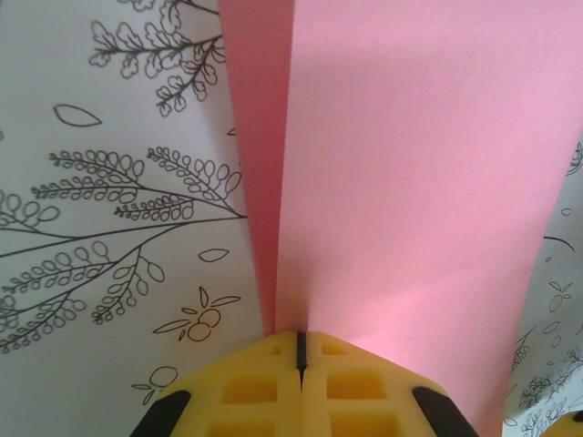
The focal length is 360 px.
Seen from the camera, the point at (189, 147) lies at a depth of 0.07 m.
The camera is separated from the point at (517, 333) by 0.14 m.
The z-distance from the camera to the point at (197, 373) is 0.07 m.
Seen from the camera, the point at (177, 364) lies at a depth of 0.08 m.
